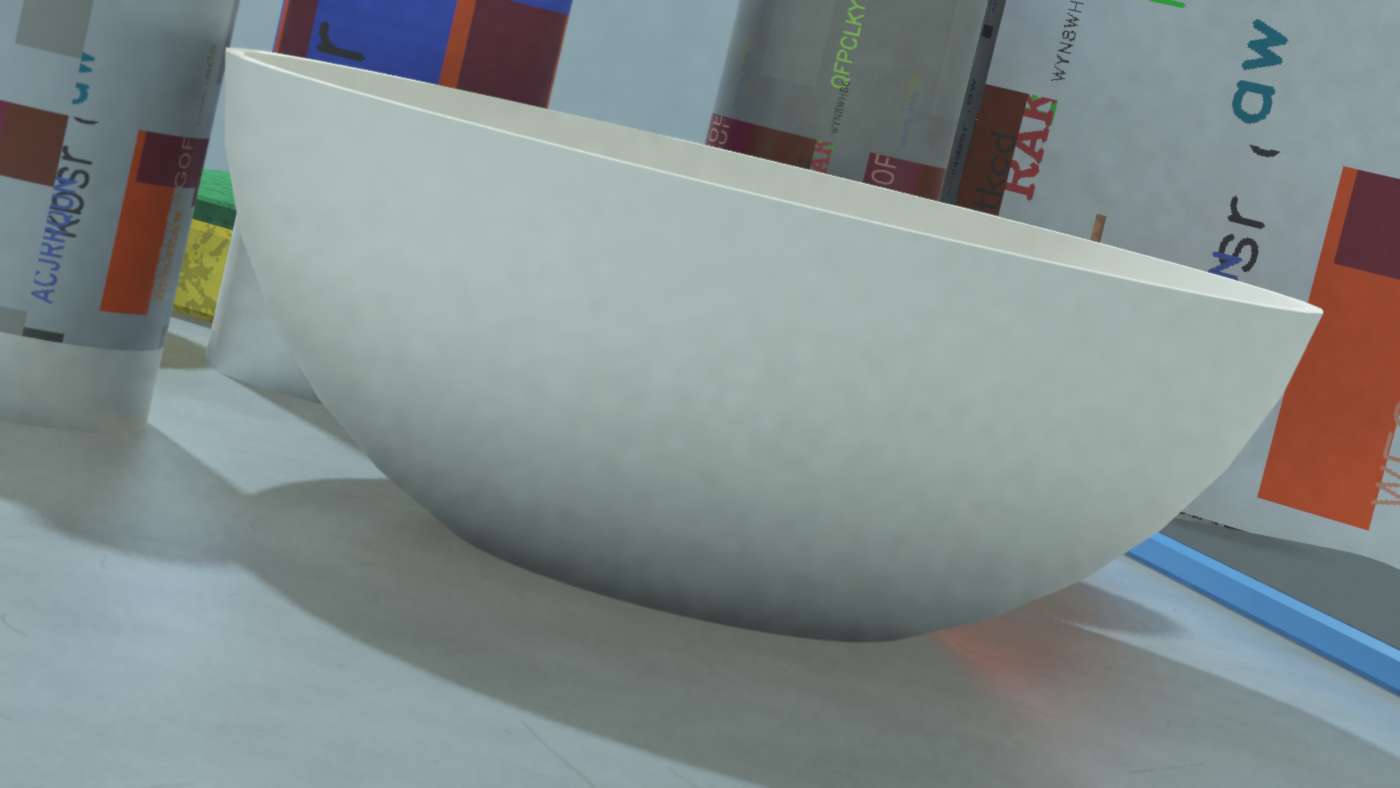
Based on this photo, what's the distance between the bowl @ (731,358) and the spot at (1298,155), in cm? Don't use digits. Answer: thirty-nine centimetres
ok so the spot at (1055,293) and the spot at (708,77), which one is further away from the camera in this shot Answer: the spot at (708,77)
What is the depth value of the bowl @ (731,358), in cm? Don't use digits. Answer: forty-four centimetres
Need depth of the spot at (1365,108) from the camera. Report lengths in cm. Don't use digits. Answer: seventy-eight centimetres
Distance of the spot at (615,413) from the lens, in cm? Don't use digits. Answer: forty-five centimetres
